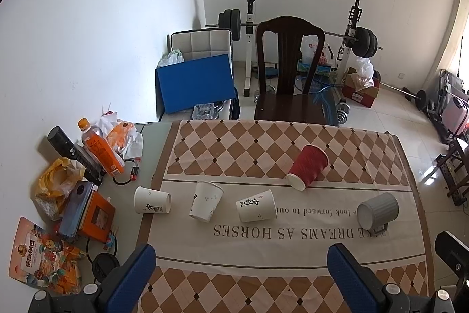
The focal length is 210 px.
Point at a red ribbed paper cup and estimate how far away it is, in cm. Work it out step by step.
Pixel: (313, 160)
Opposite edges: (296, 158), (317, 176)
Apparent size = sqrt((317 - 296)^2 + (176 - 158)^2) = 28 px
Actual size: about 7.6 cm
Depth = focal length * actual size / apparent size = 210 * 7.6 / 28 = 57.0 cm
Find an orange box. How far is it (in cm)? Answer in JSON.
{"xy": [366, 96], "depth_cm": 181.5}
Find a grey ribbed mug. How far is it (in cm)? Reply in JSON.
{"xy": [377, 211], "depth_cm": 44.9}
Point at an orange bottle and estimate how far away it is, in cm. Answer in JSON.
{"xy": [97, 145], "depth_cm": 47.9}
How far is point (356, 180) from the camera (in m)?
0.59
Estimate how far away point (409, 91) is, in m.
2.03
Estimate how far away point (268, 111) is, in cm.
122.7
